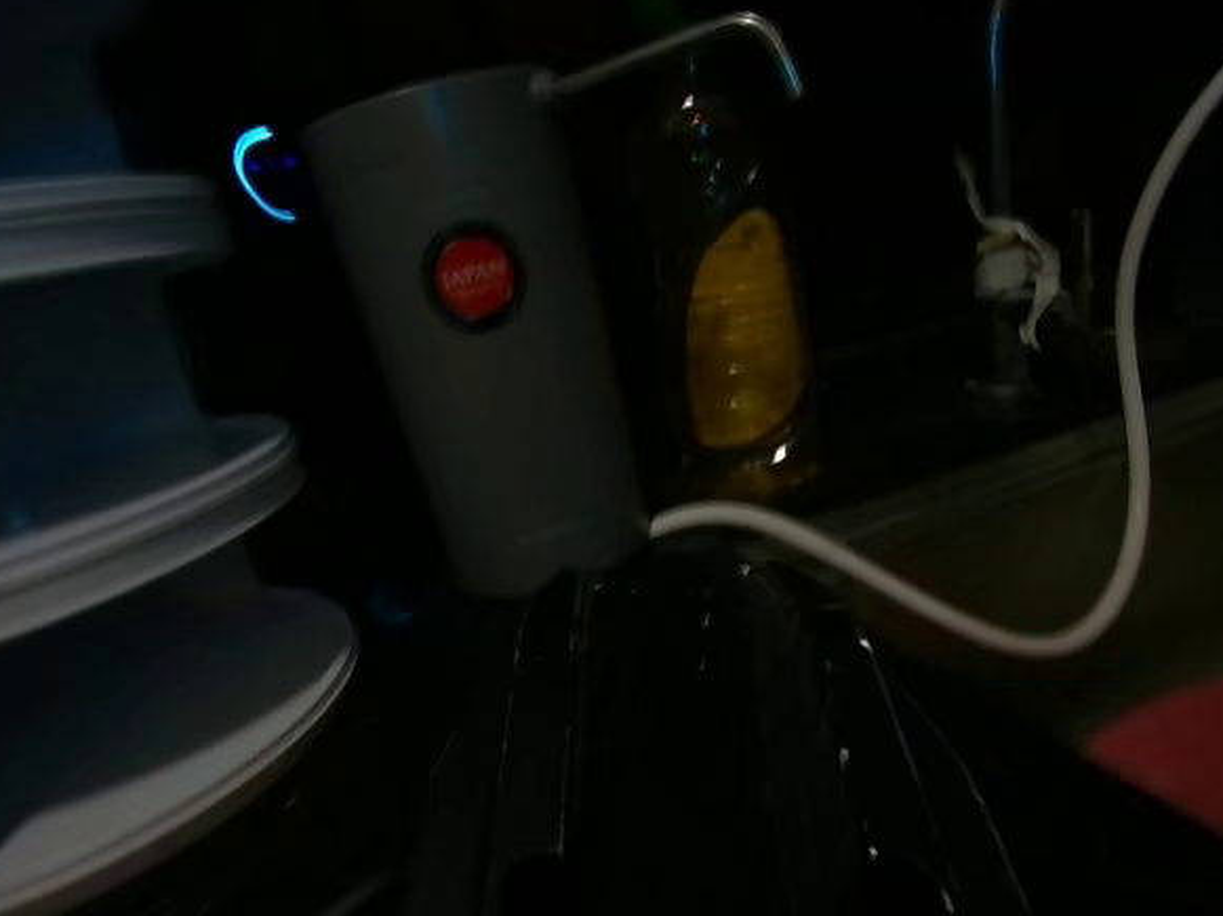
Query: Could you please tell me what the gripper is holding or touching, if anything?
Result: Nothing that can be clearly seen
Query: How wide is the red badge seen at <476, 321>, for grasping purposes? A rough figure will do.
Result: 4 centimetres
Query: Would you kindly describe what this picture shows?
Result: A dim, slightly blurry scene shows a tall grey container with a round red badge, a bottle with a yellow label, a curving pale hose or cable, and stacked pale round-edged objects on the left, with a dark gripper at the bottom.
